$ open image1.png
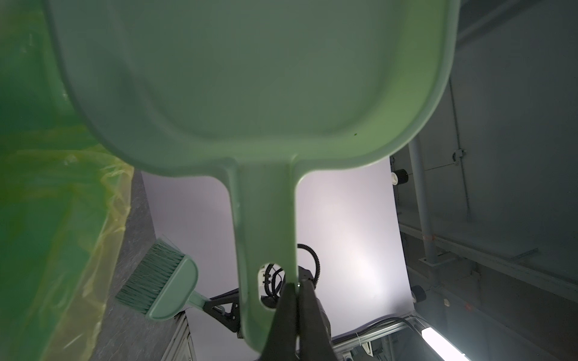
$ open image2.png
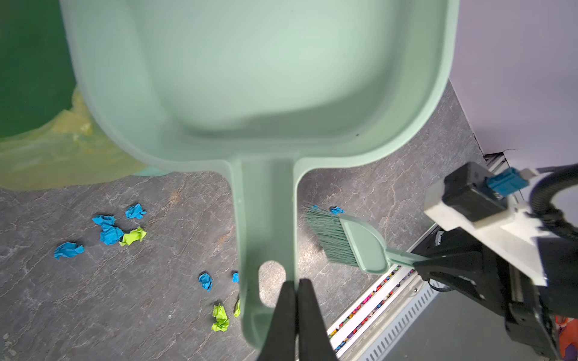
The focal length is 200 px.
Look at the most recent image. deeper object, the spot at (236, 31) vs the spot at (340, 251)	spot at (340, 251)
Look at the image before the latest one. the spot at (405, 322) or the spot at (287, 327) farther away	spot at (405, 322)
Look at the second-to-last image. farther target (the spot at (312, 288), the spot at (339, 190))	spot at (339, 190)
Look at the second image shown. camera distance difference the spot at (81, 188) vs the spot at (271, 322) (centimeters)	22.7
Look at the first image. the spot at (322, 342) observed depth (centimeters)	6.3
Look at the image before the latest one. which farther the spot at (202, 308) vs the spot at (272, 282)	spot at (202, 308)
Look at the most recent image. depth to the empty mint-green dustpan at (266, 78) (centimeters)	9.0
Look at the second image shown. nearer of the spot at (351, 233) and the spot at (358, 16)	spot at (358, 16)
